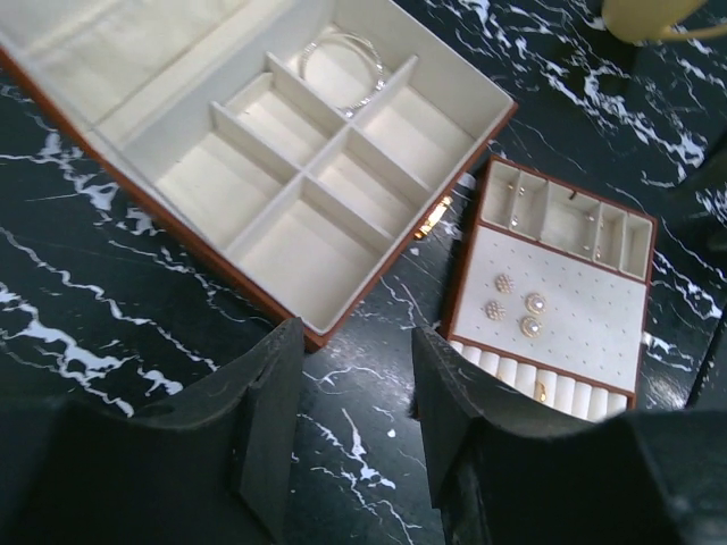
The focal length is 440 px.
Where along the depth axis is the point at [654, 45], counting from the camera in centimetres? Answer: 45.1
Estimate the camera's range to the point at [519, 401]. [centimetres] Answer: 8.2
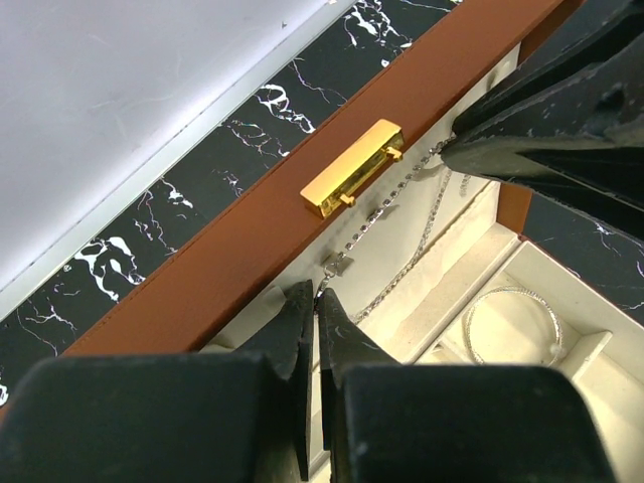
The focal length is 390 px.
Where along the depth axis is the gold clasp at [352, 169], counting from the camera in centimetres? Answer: 10.5
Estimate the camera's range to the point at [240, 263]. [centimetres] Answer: 10.8
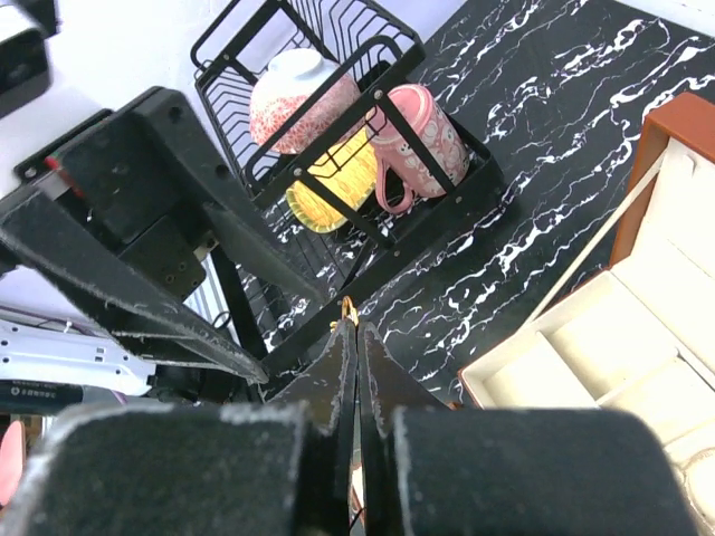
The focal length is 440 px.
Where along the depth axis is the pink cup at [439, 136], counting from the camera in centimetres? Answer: 48.7
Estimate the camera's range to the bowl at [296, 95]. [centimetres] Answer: 37.2
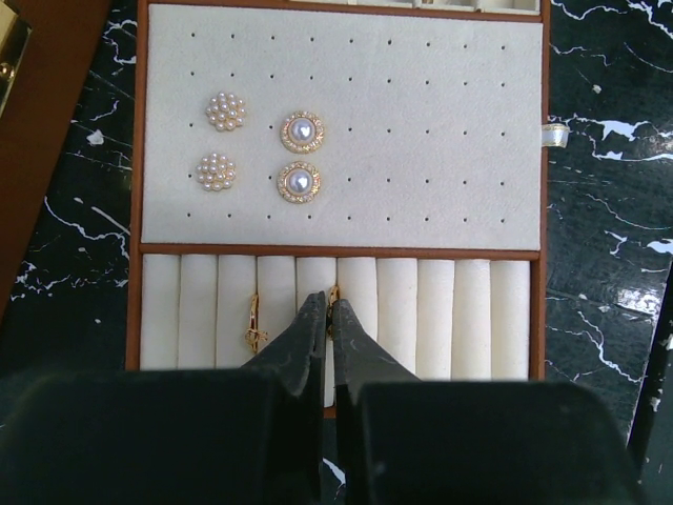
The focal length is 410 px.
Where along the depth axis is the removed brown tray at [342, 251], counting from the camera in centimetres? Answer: 15.1
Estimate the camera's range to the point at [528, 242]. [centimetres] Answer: 15.5
